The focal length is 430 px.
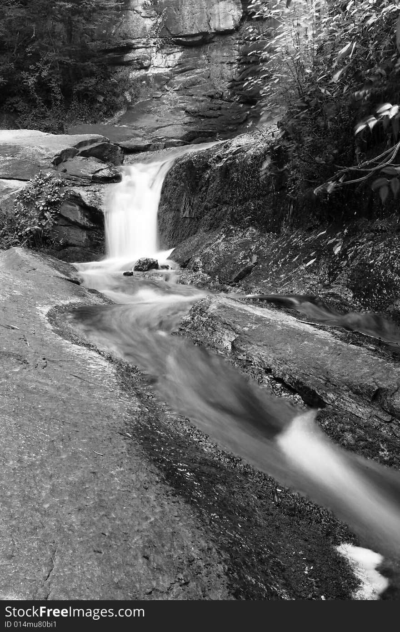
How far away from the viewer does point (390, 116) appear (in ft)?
6.87

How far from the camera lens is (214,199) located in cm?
702

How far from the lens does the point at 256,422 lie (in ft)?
9.34

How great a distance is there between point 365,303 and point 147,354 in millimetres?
2349

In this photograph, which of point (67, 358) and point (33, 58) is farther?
point (33, 58)

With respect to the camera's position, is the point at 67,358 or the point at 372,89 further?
the point at 372,89

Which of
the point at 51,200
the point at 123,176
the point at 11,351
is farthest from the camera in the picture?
the point at 123,176

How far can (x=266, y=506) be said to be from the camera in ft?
6.93

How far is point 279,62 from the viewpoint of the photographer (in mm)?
6305

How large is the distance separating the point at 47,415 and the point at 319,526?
4.85ft

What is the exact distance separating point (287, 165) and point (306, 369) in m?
3.39

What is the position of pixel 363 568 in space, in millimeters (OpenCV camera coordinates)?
(722, 1113, 1888)

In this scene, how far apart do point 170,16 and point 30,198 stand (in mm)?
14009

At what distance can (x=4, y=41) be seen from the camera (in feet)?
56.3

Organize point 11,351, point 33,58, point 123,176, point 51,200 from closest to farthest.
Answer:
point 11,351 < point 51,200 < point 123,176 < point 33,58

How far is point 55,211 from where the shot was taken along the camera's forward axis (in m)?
8.12

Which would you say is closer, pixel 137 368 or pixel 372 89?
pixel 137 368

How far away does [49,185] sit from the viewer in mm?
8219

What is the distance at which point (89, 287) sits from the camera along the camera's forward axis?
5746 mm

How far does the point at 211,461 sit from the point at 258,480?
0.89 feet

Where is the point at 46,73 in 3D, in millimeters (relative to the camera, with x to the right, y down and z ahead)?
(-6022, -9483, 16812)

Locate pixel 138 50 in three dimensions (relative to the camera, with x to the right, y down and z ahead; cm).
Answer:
(-260, -1116, 1805)

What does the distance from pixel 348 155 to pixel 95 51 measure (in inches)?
677
